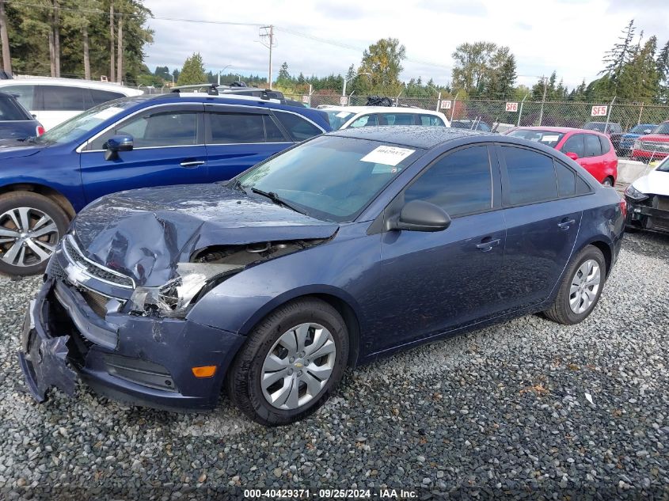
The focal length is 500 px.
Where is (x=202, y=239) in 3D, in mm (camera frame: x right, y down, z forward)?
(-661, -55, 2486)

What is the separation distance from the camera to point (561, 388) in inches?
137

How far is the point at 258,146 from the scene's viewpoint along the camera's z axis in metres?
6.00

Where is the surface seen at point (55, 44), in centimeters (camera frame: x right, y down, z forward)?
(-2329, -1715, 4144)

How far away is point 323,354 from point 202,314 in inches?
30.4

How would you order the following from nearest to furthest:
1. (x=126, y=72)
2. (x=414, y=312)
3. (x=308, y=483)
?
(x=308, y=483)
(x=414, y=312)
(x=126, y=72)

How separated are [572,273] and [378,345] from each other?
7.02 feet

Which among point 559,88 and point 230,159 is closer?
point 230,159

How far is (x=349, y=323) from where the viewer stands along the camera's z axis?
291cm

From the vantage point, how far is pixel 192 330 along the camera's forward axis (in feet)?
7.73

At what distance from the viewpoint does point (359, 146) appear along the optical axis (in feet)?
12.0

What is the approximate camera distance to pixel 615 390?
11.5ft

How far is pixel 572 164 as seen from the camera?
4328 mm

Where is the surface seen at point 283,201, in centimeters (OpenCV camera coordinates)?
(-33, -32, 327)

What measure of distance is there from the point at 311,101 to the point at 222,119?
66.5 feet

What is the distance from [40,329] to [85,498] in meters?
0.87

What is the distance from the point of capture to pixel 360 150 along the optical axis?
3564 mm

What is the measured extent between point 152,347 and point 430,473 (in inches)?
60.3

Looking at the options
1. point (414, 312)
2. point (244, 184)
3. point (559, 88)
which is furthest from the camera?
point (559, 88)

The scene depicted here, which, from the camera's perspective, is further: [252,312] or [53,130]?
[53,130]

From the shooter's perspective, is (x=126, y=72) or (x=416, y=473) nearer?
(x=416, y=473)

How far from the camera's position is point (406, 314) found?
312cm

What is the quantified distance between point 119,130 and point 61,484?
3.81 metres
